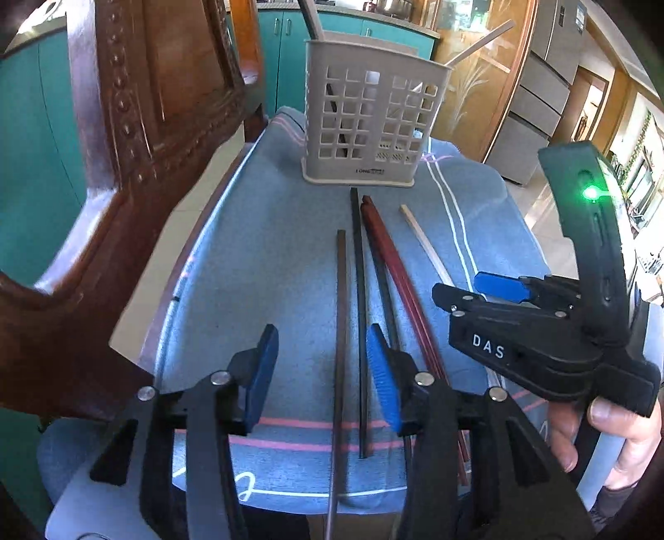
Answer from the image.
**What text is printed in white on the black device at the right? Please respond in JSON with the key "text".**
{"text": "DAS"}

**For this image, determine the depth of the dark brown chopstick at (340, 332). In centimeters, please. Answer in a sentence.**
The estimated depth of the dark brown chopstick at (340, 332) from the camera is 16.3 centimetres.

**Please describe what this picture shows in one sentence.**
Several chopsticks lie on a blue cloth in front of a perforated plastic basket, with black gripper jaws in the foreground, a hand holding a black device at the right, and kitchen cabinets in the background.

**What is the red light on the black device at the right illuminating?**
The light is green, not red.

